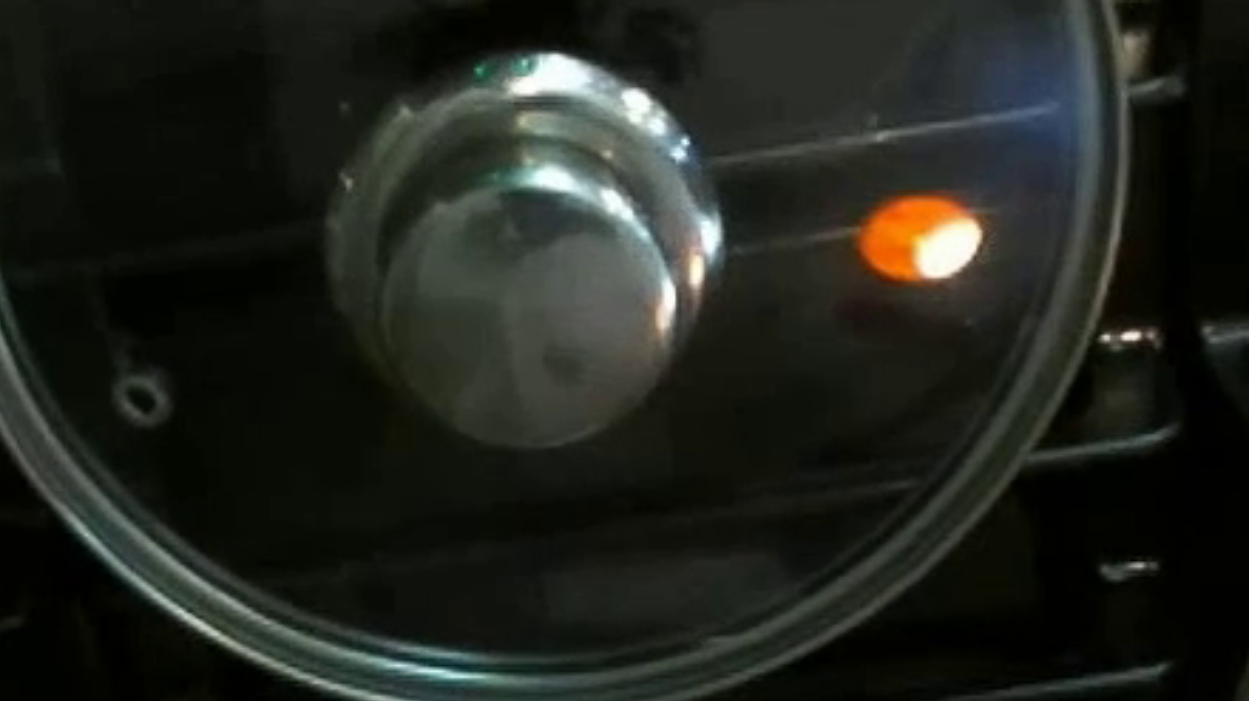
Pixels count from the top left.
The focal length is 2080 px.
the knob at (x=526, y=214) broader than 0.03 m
Yes.
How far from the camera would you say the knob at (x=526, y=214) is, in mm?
308 mm.
